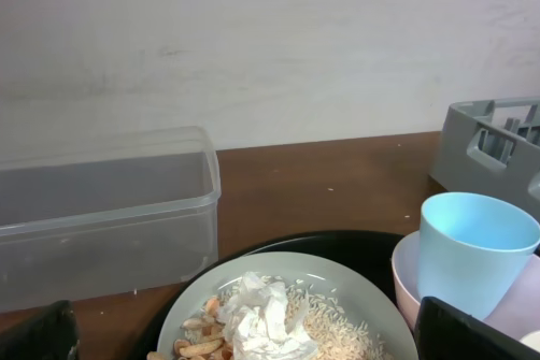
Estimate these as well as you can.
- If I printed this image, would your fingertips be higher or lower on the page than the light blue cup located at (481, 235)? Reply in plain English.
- In the image, the fingertips appear lower than the light blue cup located at (481, 235).
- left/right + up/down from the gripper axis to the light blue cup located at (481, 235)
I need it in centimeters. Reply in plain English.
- The in-plane displacement from the gripper axis to the light blue cup located at (481, 235) amounts to 19 cm to the right and 8 cm down.
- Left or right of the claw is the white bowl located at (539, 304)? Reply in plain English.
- With respect to the fingers, the white bowl located at (539, 304) is located on the right.
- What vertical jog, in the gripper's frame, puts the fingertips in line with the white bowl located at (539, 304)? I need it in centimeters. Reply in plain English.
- The up/down offset of the white bowl located at (539, 304) from the tool axis, in the gripper's frame, is 11 cm down.
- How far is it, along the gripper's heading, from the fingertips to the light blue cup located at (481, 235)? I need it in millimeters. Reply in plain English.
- The fingertips would draw level with the light blue cup located at (481, 235) after a forward move of 163 mm.
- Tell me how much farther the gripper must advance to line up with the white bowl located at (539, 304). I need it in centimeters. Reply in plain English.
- The forward distance from the fingertips along the tool axis to the white bowl located at (539, 304) is 12 cm.
